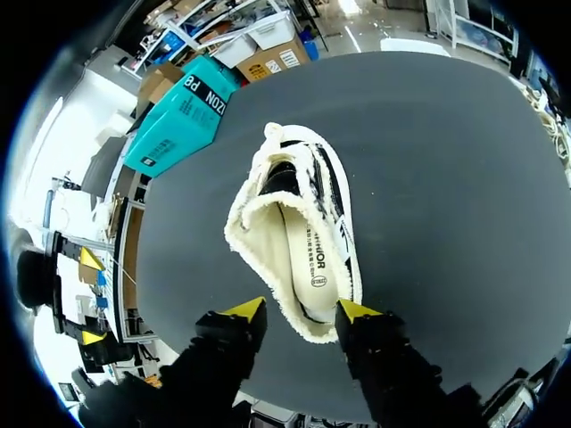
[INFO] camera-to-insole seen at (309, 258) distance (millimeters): 203
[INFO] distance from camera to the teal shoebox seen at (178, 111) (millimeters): 277
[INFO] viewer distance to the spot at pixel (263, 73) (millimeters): 1137
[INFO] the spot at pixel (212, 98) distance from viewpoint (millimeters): 358
